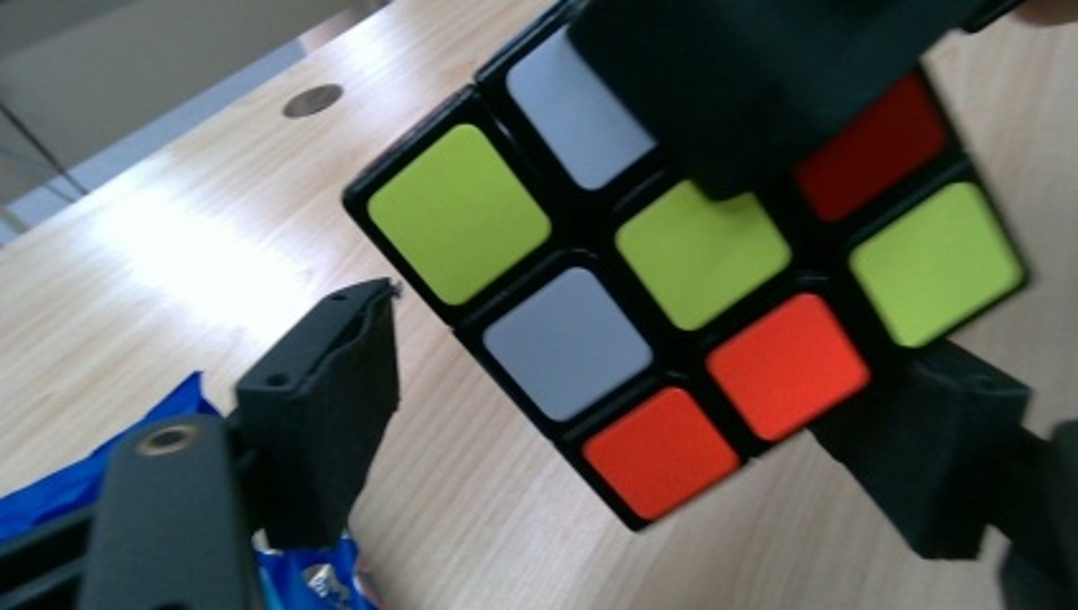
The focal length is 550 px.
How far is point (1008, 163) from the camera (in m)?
0.23
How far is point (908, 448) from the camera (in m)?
0.08
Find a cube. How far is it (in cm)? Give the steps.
Pixel: (687, 273)
Edge pixels: (646, 286), (758, 206)
Apparent span = √((758 - 646)² + (286 - 206)²) = 138 px
Actual span ≈ 1.9 cm
Distance = focal length × actual span / apparent span = 550 × 1.9 / 138 = 7.6 cm
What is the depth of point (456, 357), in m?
0.22
